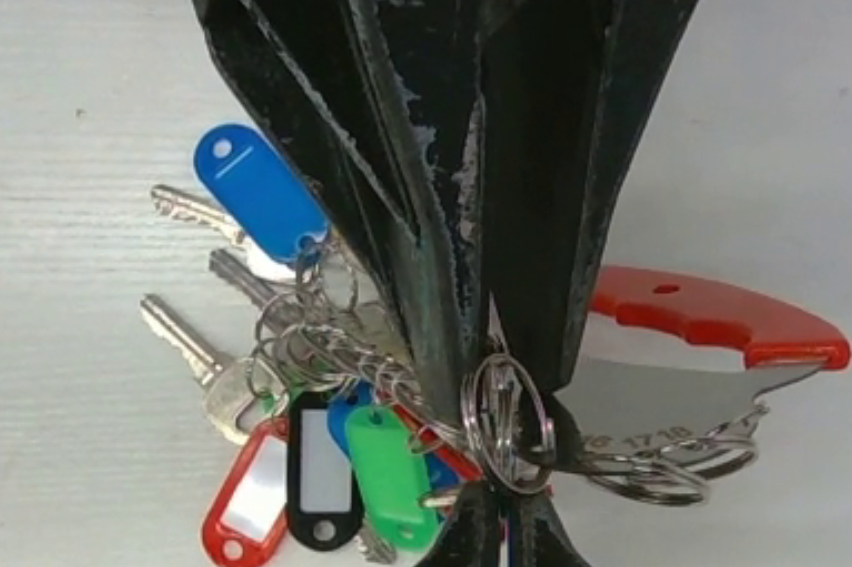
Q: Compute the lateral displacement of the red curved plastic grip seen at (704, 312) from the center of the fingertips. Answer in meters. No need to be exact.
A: 0.04 meters to the right
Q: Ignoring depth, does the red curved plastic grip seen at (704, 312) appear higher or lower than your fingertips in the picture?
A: higher
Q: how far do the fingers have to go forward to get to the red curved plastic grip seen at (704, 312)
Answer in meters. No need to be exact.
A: 0.05 meters
